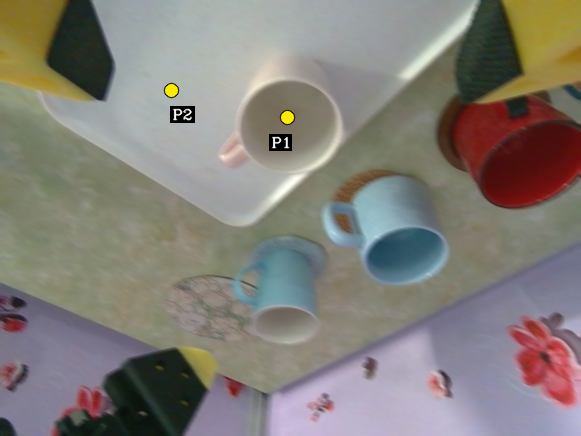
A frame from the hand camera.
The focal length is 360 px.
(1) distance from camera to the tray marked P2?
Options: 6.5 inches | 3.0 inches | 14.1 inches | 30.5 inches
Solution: 14.1 inches
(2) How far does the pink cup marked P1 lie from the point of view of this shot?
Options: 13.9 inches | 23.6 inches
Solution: 13.9 inches
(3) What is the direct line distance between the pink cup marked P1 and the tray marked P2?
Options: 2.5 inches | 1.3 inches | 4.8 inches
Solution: 4.8 inches
